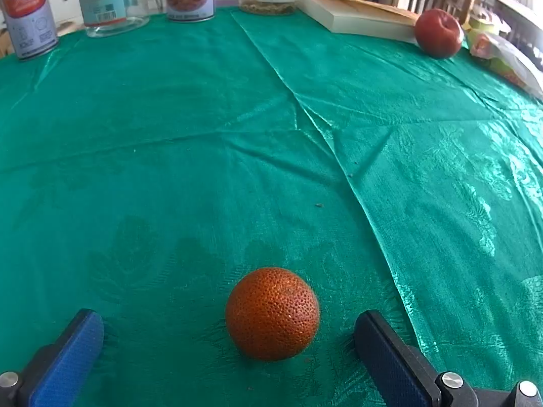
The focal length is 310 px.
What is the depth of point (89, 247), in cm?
13.5
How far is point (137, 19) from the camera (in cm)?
32.3
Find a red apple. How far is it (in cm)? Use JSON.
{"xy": [437, 32], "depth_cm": 25.9}
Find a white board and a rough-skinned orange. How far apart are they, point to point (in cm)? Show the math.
White board: at (357, 17), depth ≈ 29.6 cm
Rough-skinned orange: at (272, 313), depth ≈ 8.9 cm
Gap in the image plane ≈ 31.7 cm
Depth gap = 29.6 - 8.9 = 20.7 cm
Straight-line distance = √(gap in the image plane² + depth gap²) = √(31.7² + 20.7²) = 37.9 cm
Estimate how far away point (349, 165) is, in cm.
16.4
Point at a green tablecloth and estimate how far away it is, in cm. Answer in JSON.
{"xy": [178, 154], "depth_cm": 17.0}
